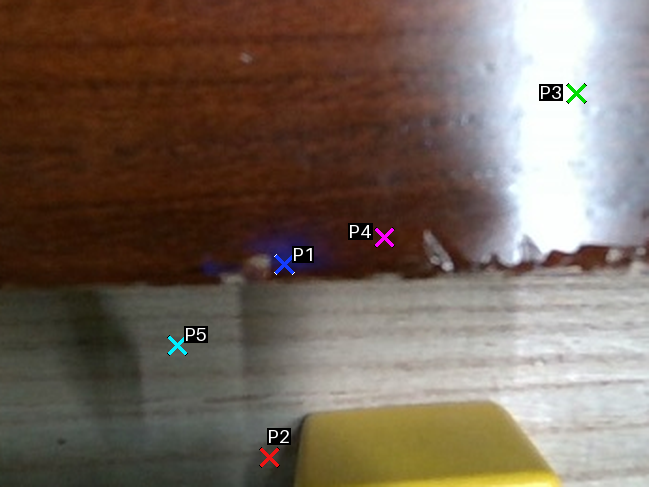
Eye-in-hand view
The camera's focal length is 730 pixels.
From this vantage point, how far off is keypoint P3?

0.084 m

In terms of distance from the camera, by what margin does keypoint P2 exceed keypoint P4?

0.091 m

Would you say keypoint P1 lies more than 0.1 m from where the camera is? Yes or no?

no

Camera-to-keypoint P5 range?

0.175 m

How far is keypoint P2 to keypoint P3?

0.123 m

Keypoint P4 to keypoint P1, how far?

0.012 m

